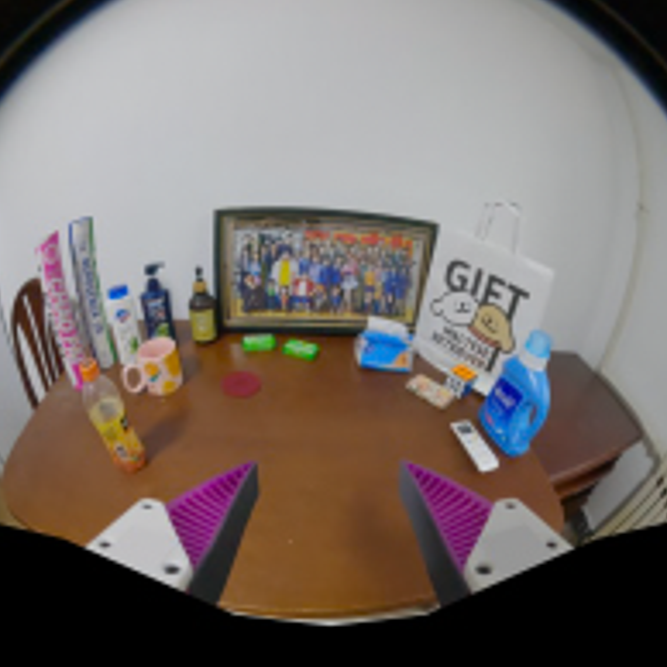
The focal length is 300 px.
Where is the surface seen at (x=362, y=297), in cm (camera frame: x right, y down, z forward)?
(8.3, -10.4, 85.6)

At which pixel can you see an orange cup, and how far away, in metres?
(149, 369), 0.539 metres

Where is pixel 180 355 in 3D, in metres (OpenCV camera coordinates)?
(-0.404, 0.054, 0.721)

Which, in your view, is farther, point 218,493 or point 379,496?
point 379,496

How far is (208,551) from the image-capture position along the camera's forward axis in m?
0.07

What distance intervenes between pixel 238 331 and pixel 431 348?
21.37 inches

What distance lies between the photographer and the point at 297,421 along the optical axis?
1.858ft

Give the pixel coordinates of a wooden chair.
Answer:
[32,328]

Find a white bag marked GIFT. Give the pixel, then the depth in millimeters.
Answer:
(486,318), 635 millimeters

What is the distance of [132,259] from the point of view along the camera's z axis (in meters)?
0.78

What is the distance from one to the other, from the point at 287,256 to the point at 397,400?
0.47 meters

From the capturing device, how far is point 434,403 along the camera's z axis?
631 millimetres

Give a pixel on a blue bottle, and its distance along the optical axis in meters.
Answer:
(517, 397), 0.490 meters

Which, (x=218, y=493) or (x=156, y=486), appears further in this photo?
(x=156, y=486)

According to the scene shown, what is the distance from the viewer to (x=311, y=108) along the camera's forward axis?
659 mm

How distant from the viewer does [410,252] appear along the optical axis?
0.83 metres

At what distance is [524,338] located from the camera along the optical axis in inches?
22.31

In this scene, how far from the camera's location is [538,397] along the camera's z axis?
45.3 cm

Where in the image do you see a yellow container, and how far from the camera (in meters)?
(111, 421), 0.344 meters

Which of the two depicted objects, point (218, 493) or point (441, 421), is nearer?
point (218, 493)

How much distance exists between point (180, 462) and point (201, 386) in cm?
21.5

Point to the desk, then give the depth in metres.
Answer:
(324, 486), 0.436 metres

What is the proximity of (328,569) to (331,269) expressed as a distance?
0.71 metres
